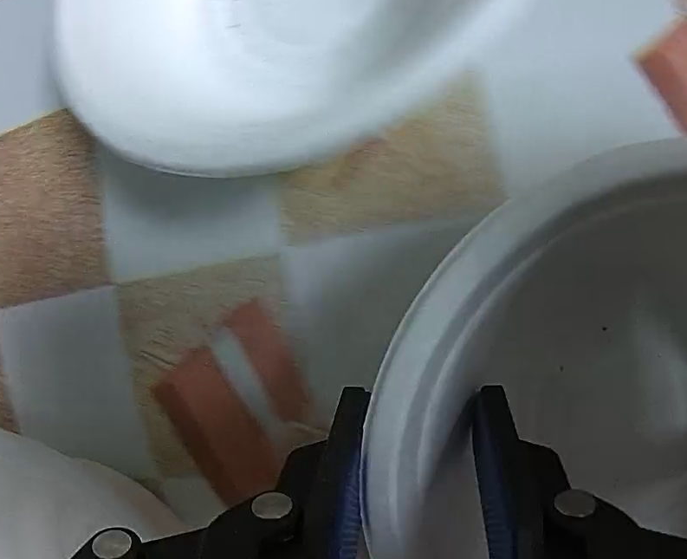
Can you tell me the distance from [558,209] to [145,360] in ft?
0.45

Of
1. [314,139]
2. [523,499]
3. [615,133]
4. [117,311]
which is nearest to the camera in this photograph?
[523,499]

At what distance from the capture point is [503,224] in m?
0.09

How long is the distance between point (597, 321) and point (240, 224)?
0.337ft

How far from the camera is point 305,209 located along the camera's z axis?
5.88 inches

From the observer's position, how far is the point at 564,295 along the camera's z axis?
0.396ft

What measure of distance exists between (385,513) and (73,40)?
134mm

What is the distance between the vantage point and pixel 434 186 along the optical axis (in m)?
0.14

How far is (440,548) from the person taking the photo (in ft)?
0.34

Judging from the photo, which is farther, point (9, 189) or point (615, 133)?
point (9, 189)

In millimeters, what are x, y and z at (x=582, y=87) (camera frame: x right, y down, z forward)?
(64, -53, 128)

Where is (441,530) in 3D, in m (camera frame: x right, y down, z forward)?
(0.020, 0.054, 0.104)

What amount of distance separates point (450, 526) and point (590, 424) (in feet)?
0.16

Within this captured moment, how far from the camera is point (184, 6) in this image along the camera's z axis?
14.2 cm

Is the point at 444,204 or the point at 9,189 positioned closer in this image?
the point at 444,204

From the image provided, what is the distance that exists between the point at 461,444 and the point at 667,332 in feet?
0.20

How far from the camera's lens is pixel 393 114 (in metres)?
0.09

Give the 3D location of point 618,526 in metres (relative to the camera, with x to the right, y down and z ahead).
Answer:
(0.040, 0.038, 0.067)

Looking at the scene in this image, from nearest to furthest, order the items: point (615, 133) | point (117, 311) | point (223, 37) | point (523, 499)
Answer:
point (523, 499)
point (615, 133)
point (223, 37)
point (117, 311)

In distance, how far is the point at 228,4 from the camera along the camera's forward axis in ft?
0.48

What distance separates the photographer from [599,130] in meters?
0.13

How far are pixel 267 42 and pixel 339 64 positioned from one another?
25 millimetres

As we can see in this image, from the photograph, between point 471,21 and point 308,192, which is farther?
point 308,192
